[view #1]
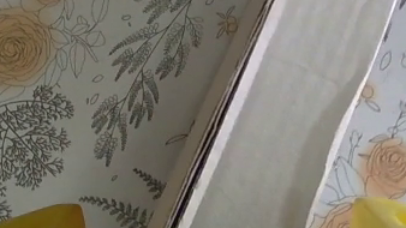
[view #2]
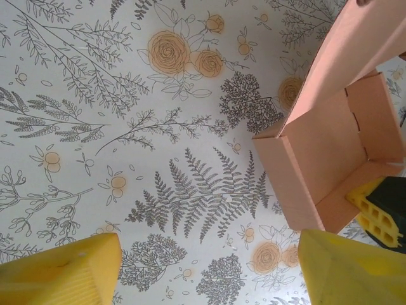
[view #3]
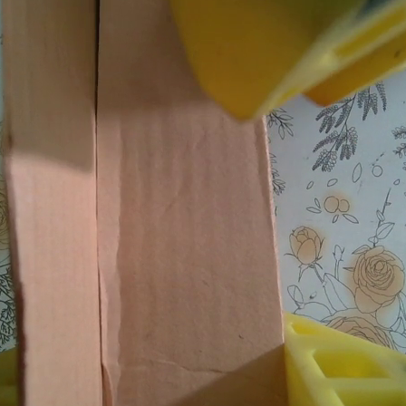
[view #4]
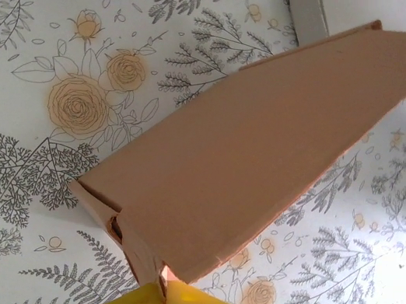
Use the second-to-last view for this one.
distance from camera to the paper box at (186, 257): 70 mm
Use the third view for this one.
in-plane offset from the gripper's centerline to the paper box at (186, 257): Left 2 mm; up 31 mm
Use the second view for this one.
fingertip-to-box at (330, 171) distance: 216 mm
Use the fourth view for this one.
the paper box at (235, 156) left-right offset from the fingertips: Right 25 mm
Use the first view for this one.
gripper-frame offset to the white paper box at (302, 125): Right 17 mm; up 16 mm; forward 12 mm
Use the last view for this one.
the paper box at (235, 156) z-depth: 110 mm
